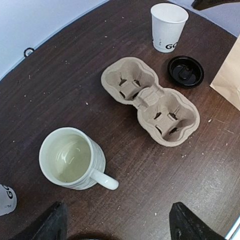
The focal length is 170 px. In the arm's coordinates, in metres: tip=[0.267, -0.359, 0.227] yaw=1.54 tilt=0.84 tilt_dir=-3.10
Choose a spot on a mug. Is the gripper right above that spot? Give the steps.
Mug: at (71, 158)
Where the gripper would land: (127, 199)
Offset right in the picture ~ -0.106 m
Offset up in the picture ~ 0.076 m
Picture right, in the arm's axes = (cos(yaw), sin(yaw)) = (cos(1.54), sin(1.54)) = (0.031, 1.000)
Picture up, in the arm's axes = (-sin(yaw), cos(yaw)) = (-1.000, 0.031)
Move = offset right * picture right + offset up * picture up = -0.106 * (0.031, 1.000) + 0.076 * (-1.000, 0.031) = (-0.079, -0.104) m
New position = tip + move = (0.267, -0.359) + (-0.079, -0.104) = (0.188, -0.463) m
Distance to move = sqrt((-0.079)**2 + (-0.104)**2) = 0.131 m
Lined up (within 0.02 m)? 0.131 >= 0.02, so no
